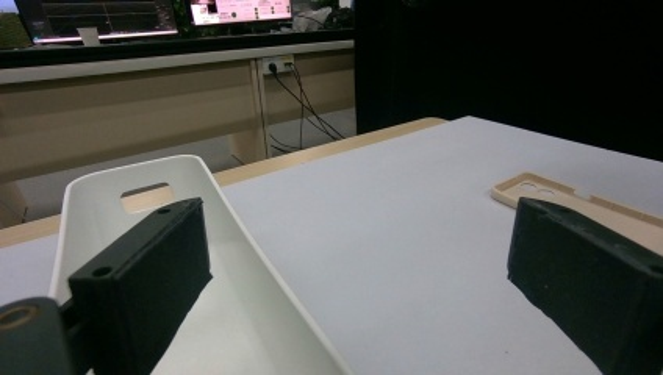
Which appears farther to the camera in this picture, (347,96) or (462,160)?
(347,96)

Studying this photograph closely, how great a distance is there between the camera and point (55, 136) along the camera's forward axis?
1.32m

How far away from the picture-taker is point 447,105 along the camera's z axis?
4.383 ft

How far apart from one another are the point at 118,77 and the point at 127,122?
187 millimetres

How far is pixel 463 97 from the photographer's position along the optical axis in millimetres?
1264

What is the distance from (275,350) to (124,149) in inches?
61.28

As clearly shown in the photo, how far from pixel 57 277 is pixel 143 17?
1.85 m

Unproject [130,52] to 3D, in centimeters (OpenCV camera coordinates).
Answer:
(-55.8, -37.7, 94.1)

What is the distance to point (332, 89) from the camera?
75.98 inches

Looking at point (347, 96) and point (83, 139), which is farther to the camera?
point (347, 96)

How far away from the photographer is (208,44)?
1056mm

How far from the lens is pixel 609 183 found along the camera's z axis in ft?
1.38

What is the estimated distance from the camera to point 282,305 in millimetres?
157

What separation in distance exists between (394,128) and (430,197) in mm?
332

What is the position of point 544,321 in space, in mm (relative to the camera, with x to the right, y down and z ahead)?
(156, 98, 243)

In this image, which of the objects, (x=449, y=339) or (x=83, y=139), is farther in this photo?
(x=83, y=139)

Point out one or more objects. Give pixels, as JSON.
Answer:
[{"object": "bin", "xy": [227, 227]}, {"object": "phone case", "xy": [548, 194]}]

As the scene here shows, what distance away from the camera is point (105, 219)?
0.879ft
